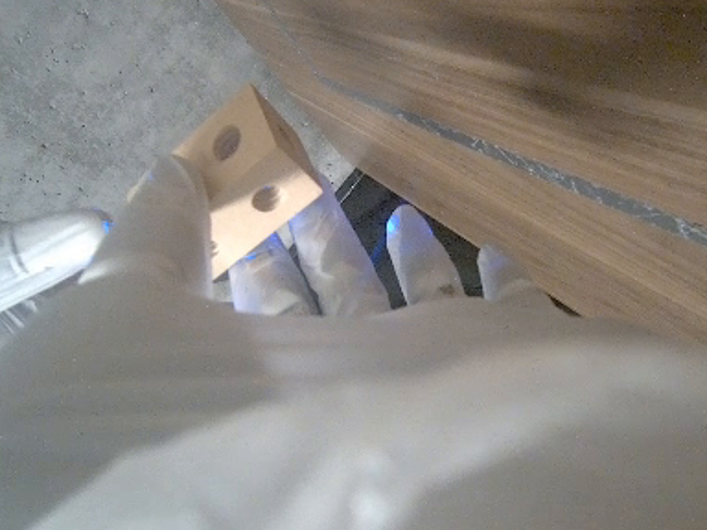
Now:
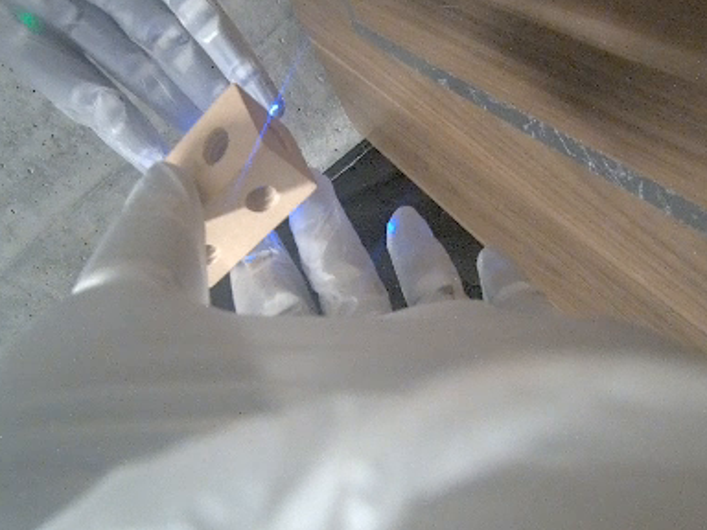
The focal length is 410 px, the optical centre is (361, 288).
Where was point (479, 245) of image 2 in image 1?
[475, 248]
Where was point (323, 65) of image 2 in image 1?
[305, 111]
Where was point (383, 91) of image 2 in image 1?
[359, 128]
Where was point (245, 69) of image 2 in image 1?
hidden
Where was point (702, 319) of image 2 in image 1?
[666, 290]
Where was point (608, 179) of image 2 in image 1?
[551, 182]
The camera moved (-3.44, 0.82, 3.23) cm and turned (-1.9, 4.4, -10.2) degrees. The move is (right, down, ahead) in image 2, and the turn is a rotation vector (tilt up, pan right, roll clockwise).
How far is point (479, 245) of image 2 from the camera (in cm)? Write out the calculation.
Same point in image 1: (475, 248)
Lens distortion: small
Corrected for the turn = (475, 248) rotated by (1.9, -4.4, 10.2) degrees = (449, 253)
Parallax in x = 449 - 479 = -30 px
Pixels from centre = 449 - 361 = 88 px
Depth = (focal length × move right - pixels from centre × move ahead) / parallax = (410 × (-3.44) - 88 × 3.23) / (-30) = (-1410.4 - 284.24) / (-30) = -1694.64 / (-30) = 56.5 cm
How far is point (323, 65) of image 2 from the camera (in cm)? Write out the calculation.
Same point in image 1: (305, 111)
Lens distortion: small, but non-square pixels can throw off triangulation
Depth ≈ 67.0 cm
